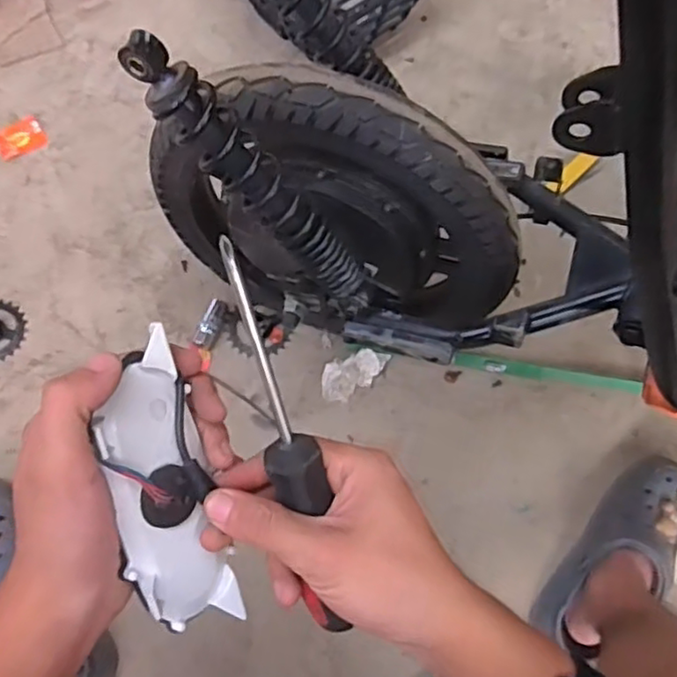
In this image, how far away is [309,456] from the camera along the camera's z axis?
0.296 metres

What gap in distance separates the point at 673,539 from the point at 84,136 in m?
0.977

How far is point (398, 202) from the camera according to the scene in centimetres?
60.4

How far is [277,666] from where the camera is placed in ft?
2.468

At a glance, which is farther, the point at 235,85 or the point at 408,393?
the point at 408,393

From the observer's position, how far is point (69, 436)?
26.2 cm

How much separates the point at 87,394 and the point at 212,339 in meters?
0.607

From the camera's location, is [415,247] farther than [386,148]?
Yes

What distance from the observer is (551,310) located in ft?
1.963

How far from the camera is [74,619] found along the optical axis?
27.5 centimetres

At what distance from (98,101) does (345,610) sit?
964 mm

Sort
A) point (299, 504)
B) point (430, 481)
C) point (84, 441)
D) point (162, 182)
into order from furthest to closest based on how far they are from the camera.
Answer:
point (430, 481) > point (162, 182) > point (299, 504) > point (84, 441)

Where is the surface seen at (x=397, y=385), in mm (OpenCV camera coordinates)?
(78, 62, 864)

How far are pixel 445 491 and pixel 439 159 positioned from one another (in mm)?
461

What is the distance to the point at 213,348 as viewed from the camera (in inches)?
34.26

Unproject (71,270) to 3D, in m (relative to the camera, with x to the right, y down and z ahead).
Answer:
(-0.377, -0.096, 0.915)

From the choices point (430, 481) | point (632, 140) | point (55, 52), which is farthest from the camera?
point (55, 52)

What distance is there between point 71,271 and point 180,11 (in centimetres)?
52.4

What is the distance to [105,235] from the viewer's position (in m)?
0.939

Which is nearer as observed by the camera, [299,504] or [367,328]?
[299,504]

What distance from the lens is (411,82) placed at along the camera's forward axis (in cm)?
108.9

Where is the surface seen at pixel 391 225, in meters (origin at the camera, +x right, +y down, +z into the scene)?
(0.050, -0.107, 0.622)

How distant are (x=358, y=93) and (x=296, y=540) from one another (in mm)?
377
